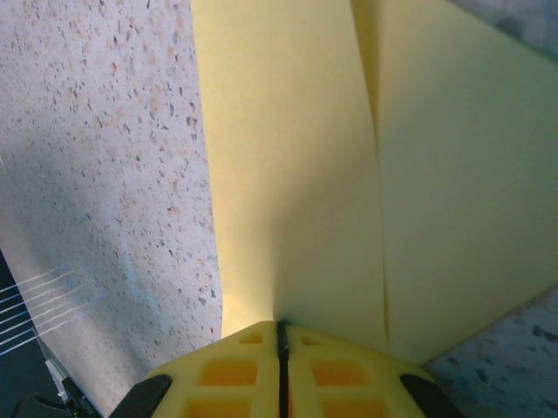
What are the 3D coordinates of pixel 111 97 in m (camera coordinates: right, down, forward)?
(-0.058, -0.040, 0.117)

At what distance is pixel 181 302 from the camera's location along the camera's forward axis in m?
0.134

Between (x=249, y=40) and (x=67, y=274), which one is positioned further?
(x=67, y=274)

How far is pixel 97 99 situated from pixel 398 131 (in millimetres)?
115

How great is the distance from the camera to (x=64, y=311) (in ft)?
1.091

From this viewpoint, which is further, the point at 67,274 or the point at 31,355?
the point at 31,355

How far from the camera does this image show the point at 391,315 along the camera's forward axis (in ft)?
0.223

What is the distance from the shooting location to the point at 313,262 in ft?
0.254

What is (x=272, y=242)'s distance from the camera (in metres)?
0.084

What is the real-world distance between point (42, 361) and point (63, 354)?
0.275 meters

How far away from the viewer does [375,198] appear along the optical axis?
0.206ft

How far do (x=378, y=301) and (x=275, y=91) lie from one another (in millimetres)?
48

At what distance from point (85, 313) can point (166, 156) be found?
224 millimetres

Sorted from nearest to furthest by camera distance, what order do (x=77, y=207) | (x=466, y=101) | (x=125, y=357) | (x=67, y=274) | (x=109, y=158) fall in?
(x=466, y=101), (x=109, y=158), (x=77, y=207), (x=125, y=357), (x=67, y=274)

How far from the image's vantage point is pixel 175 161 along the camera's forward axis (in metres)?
0.102

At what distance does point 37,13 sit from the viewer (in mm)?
136

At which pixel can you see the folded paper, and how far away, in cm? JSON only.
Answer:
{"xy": [349, 174], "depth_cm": 6.5}

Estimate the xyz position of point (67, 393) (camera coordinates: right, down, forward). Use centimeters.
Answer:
(-29.7, 25.3, 47.2)
